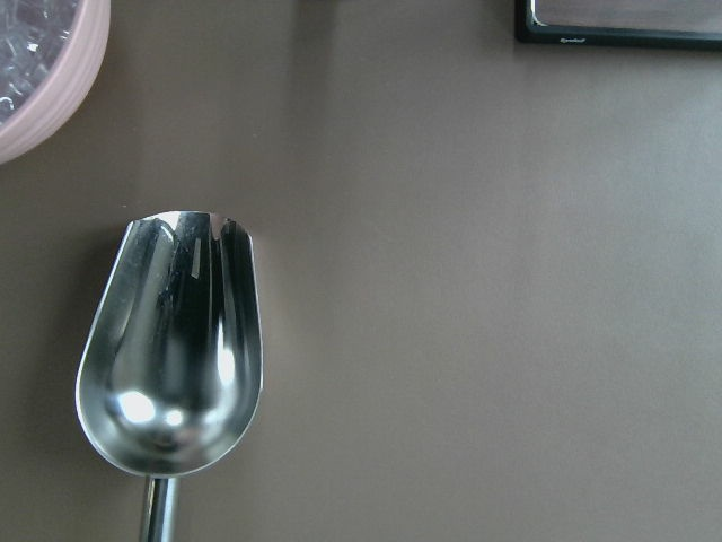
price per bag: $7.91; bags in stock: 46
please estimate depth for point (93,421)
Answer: 0.276 metres
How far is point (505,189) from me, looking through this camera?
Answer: 0.334 metres
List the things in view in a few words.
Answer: metal scoop, pink container of clear pieces, dark-edged flat object, brownish-grey surface
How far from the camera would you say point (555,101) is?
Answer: 0.337 metres
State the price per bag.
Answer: $7.91 per bag
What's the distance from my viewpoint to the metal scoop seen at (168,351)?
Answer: 0.295 metres
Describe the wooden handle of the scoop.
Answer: The scoop's handle isn't wooden; it is shiny, silver-coloured metal.
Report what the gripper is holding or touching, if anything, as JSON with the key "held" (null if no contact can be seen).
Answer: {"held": null}
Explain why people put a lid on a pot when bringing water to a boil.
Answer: A lid traps heat and steam, so the water boils sooner and uses less energy.
